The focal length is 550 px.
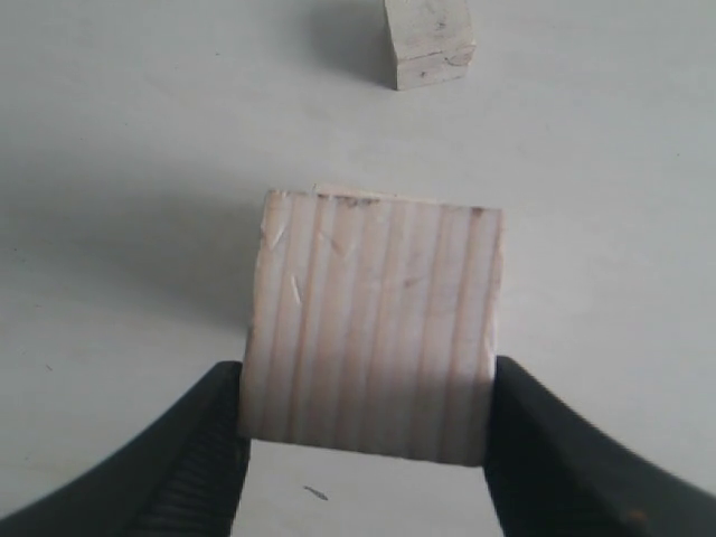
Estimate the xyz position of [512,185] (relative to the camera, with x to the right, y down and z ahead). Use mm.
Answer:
(85, -35, 301)

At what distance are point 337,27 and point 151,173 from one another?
134mm

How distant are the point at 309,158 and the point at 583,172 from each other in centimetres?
15.0

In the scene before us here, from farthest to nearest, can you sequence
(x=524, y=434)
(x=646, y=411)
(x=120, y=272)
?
(x=120, y=272) → (x=646, y=411) → (x=524, y=434)

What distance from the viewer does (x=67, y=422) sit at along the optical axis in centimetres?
30.6

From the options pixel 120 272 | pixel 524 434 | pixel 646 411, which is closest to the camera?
pixel 524 434

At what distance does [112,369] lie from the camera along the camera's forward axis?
0.307 meters

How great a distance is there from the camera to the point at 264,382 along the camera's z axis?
104 millimetres

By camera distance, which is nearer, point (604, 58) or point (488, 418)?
point (488, 418)

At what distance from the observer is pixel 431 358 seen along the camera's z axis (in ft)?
0.337

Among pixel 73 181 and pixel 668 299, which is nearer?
pixel 668 299

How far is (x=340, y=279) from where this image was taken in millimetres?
105

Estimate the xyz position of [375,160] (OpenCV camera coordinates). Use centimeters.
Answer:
(1.1, -5.0, 30.7)

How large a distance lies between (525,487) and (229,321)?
23.8cm

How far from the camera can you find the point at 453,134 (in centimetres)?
30.6

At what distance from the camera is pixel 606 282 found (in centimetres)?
29.4

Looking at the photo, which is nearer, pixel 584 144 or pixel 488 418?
pixel 488 418

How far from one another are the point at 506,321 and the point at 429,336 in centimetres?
20.5

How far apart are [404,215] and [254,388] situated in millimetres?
43

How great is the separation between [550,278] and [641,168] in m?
0.076

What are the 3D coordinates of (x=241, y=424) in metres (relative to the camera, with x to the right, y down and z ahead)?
(-0.022, 0.033, 0.105)

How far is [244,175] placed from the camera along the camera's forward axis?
311 mm

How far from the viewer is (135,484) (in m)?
0.071
